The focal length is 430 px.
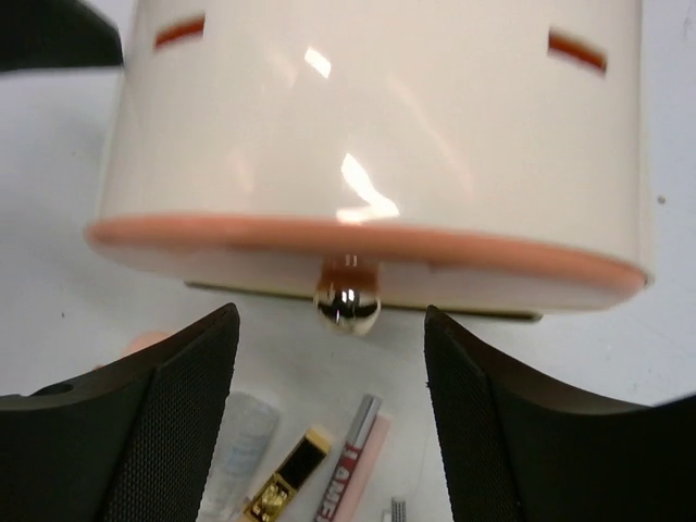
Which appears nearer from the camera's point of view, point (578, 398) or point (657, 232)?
point (578, 398)

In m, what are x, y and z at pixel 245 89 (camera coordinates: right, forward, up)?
(-0.027, 0.110, 0.046)

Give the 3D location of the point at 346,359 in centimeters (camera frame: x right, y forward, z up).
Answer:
(-0.2, 34.5, -7.4)

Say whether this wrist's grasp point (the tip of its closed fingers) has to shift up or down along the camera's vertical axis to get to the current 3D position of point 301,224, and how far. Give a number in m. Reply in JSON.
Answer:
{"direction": "up", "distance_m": 0.027}

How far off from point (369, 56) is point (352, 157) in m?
0.03

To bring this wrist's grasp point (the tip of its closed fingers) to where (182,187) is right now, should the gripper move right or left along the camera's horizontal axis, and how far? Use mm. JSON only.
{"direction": "left", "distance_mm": 38}

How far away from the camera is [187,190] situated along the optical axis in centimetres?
11.3

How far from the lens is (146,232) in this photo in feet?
0.39

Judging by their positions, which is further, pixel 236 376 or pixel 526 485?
pixel 236 376

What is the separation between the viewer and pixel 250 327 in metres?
0.35

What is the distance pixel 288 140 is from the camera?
0.11m

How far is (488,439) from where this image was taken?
81mm

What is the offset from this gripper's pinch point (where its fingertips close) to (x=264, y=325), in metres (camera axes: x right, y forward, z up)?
(-0.063, 0.203, -0.031)

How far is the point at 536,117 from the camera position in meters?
0.11

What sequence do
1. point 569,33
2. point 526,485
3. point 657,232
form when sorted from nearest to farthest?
point 526,485
point 569,33
point 657,232

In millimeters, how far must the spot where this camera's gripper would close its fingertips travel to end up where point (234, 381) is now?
230

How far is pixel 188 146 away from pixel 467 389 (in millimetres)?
94

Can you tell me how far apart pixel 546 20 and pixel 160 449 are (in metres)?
0.14

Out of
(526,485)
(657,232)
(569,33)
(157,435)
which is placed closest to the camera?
(526,485)

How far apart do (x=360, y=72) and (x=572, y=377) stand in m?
0.32

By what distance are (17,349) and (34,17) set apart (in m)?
0.34

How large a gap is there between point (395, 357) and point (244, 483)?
0.16 meters

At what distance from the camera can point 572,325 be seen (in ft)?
1.11

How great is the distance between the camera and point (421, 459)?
33.1 centimetres

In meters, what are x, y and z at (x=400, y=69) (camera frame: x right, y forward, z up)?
(0.013, 0.105, 0.049)

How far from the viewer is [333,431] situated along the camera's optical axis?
0.34 meters

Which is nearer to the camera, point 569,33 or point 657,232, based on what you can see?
point 569,33
